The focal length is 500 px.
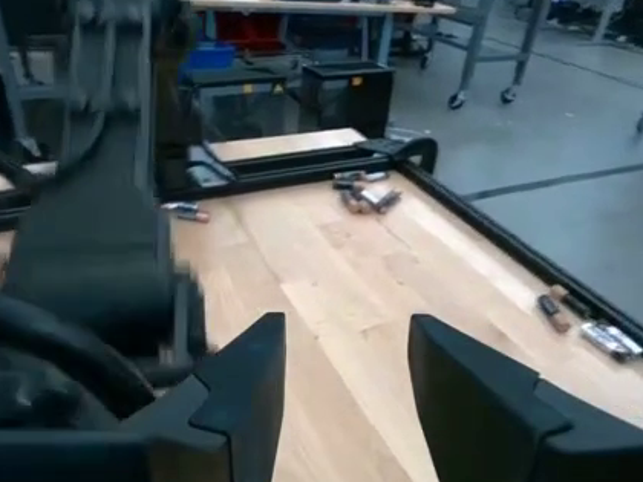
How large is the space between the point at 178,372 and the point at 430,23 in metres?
5.064

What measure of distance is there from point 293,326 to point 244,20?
3.352 metres

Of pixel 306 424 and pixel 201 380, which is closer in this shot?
pixel 201 380

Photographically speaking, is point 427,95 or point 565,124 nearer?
point 565,124

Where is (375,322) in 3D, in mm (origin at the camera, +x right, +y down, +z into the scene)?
(56, 85, 521)

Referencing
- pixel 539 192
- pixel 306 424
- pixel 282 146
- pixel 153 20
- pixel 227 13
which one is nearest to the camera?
pixel 153 20

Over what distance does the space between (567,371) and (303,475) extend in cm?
28.3

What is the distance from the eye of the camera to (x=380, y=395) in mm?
441

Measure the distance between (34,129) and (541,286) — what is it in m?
2.757

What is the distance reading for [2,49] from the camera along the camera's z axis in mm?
2218

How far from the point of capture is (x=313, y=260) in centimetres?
60.2

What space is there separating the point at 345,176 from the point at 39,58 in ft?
8.998

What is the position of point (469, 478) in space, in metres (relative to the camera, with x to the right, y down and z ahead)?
(0.023, 0.037, 0.077)

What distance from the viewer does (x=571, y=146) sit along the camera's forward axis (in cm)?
339.6

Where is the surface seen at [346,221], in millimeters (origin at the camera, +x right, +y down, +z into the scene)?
(34, -27, 685)

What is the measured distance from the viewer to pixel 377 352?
0.485 m

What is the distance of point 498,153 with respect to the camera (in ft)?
10.460

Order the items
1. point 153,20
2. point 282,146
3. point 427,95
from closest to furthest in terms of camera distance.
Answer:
point 153,20 < point 282,146 < point 427,95

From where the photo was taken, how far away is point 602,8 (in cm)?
605.1

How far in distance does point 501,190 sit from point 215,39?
1.951m

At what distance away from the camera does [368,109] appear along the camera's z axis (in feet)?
8.867

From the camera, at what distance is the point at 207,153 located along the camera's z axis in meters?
0.744
